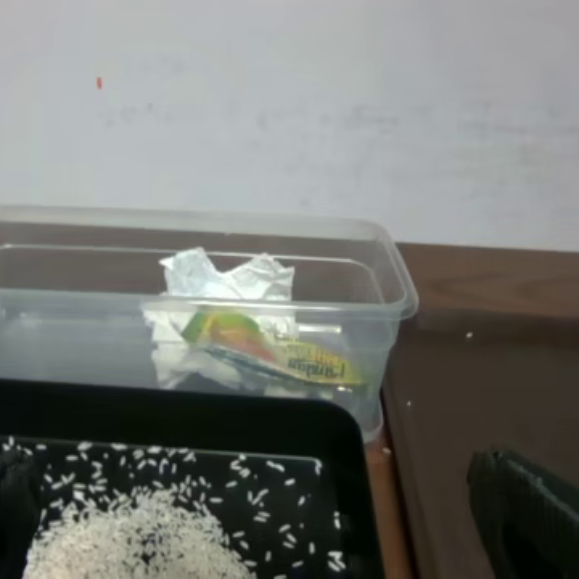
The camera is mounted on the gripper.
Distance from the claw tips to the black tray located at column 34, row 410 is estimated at 10.8 in.
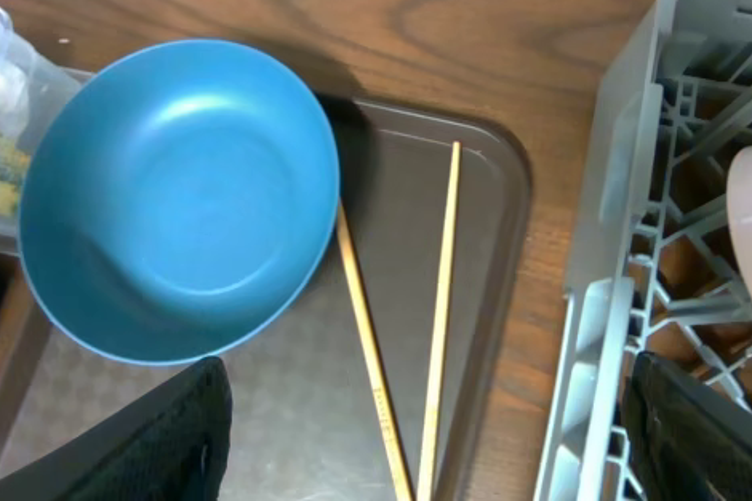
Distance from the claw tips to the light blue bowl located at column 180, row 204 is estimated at 12.3 in.
